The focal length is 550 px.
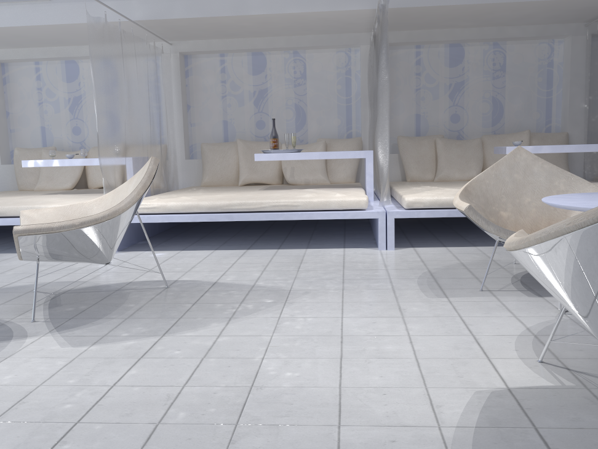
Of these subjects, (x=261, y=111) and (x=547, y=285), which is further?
(x=261, y=111)

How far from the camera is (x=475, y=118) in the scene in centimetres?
608

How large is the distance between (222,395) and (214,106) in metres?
5.00

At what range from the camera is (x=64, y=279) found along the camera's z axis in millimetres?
3489

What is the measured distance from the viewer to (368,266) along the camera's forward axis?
3.57 m

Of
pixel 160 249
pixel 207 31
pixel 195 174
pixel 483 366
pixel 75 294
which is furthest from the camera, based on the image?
pixel 195 174

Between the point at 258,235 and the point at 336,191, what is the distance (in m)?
0.85

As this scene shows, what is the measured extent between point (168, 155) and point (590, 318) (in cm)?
509

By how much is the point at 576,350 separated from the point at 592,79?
4.42m

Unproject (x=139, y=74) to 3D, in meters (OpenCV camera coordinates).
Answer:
(-1.49, -1.40, 5.15)

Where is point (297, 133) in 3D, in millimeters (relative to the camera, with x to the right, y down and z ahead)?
(-17, -1046, 6272)

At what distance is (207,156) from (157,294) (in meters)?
3.28

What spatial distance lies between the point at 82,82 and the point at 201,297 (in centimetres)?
450

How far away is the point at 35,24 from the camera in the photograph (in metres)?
5.16

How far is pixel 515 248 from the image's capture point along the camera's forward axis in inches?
61.8

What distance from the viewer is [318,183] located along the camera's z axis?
5.85 meters

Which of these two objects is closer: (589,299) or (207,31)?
(589,299)

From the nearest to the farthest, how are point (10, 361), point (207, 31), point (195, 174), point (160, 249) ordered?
point (10, 361), point (160, 249), point (207, 31), point (195, 174)

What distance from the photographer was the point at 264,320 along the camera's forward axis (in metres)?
2.51

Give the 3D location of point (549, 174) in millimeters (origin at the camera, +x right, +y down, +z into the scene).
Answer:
(1513, -301, 3276)

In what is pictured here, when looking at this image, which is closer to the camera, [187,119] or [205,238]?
[205,238]

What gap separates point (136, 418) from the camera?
5.29ft

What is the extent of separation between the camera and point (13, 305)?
2908mm
